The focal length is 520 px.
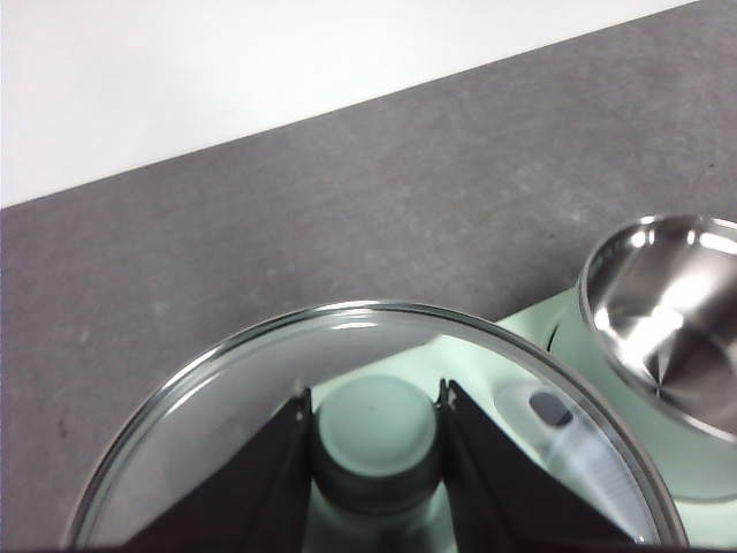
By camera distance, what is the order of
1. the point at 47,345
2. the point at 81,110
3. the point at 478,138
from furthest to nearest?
1. the point at 478,138
2. the point at 81,110
3. the point at 47,345

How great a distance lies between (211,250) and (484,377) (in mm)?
388

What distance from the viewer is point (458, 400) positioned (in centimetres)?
10.8

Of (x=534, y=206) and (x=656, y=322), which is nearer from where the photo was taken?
(x=656, y=322)

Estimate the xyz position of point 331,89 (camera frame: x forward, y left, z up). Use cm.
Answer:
(62.2, 5.5, 22.3)

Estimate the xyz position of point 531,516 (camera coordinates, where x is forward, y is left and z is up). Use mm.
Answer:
(71, -21, -32)

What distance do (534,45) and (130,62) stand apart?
0.522m

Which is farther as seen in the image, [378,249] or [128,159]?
[128,159]

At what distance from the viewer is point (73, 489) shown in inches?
14.47

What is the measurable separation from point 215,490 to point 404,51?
0.636 m

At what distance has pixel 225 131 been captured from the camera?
1.960 ft

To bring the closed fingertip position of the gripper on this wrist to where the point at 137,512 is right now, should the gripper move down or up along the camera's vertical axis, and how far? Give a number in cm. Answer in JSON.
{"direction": "down", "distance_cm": 3.6}

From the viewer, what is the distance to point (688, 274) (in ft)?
1.147

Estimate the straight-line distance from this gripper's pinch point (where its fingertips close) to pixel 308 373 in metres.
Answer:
0.062

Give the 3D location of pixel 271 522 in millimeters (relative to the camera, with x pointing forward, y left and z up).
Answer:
(85, 17, -40)

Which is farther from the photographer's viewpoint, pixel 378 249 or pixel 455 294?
pixel 378 249

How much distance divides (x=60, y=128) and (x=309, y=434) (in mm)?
526

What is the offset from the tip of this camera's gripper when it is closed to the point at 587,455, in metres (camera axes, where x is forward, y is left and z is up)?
(0.033, -0.061, -0.023)

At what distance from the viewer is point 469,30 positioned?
0.657 meters

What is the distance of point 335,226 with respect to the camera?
1.723 feet

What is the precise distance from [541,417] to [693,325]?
263 millimetres

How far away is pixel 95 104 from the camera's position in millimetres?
507

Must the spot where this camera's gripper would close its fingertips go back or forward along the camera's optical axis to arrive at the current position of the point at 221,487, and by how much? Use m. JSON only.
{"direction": "back", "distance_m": 0.043}

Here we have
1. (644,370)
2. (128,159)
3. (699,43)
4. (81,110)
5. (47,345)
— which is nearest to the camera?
(644,370)

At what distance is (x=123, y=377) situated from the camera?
1.382ft

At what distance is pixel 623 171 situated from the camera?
0.576m

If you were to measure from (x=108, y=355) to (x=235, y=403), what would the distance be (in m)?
0.316
